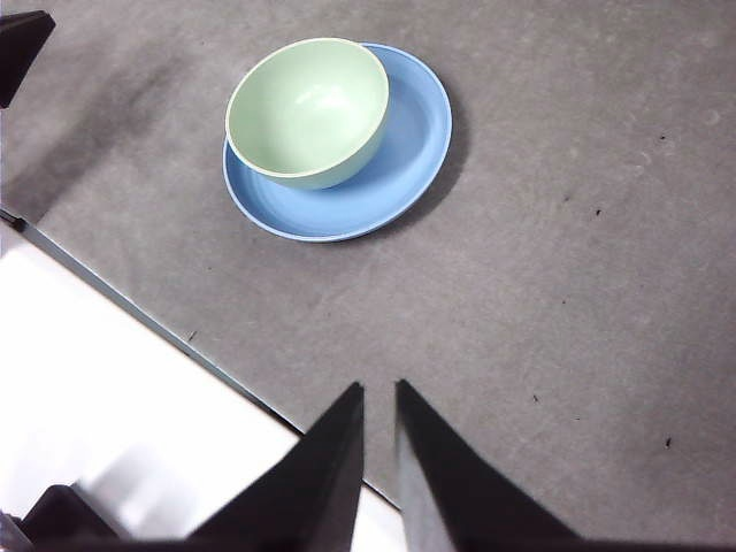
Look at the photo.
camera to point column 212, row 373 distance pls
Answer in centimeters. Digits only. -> 40.6
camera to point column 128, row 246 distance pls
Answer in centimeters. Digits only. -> 46.8
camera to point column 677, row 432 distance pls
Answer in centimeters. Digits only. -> 32.5
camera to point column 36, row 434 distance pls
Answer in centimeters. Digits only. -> 41.4
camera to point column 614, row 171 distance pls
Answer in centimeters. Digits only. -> 39.9
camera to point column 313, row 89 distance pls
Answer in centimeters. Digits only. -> 46.8
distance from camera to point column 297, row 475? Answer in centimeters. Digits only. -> 8.1
